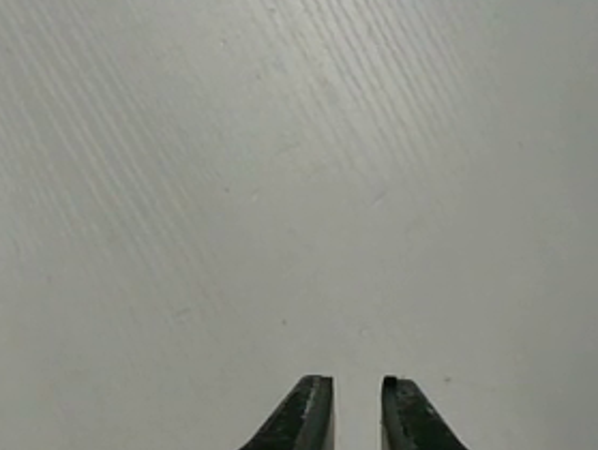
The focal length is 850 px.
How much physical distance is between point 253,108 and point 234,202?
35 mm

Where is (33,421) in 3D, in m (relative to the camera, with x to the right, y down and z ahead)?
(-0.092, 0.068, 0.294)

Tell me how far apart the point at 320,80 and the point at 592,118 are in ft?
0.34

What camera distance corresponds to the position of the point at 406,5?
315 millimetres

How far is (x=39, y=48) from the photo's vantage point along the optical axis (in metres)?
0.31

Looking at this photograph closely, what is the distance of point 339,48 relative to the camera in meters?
0.31

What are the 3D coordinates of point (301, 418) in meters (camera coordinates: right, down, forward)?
(0.000, 0.027, 0.117)

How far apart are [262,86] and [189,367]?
104 mm

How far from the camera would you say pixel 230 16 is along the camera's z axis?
312mm

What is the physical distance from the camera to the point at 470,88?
313 mm

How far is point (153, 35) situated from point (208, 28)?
0.78 inches

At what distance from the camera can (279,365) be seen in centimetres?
30.0

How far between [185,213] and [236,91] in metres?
0.05

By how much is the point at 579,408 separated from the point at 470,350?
0.153 ft

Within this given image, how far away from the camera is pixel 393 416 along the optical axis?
0.389ft

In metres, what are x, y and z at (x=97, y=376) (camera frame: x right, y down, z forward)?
(-0.070, 0.053, 0.297)

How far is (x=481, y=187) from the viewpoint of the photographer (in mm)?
309

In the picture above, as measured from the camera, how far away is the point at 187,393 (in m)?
0.30
